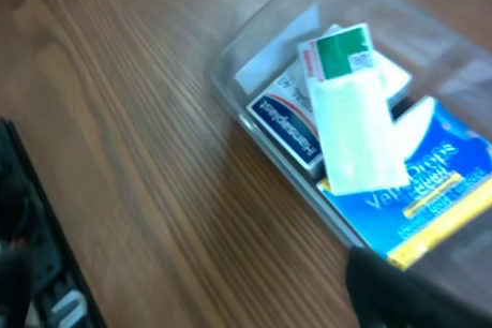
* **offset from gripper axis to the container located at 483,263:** Right by 20.3 centimetres, down by 11.5 centimetres.
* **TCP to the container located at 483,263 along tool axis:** 11.5 centimetres.
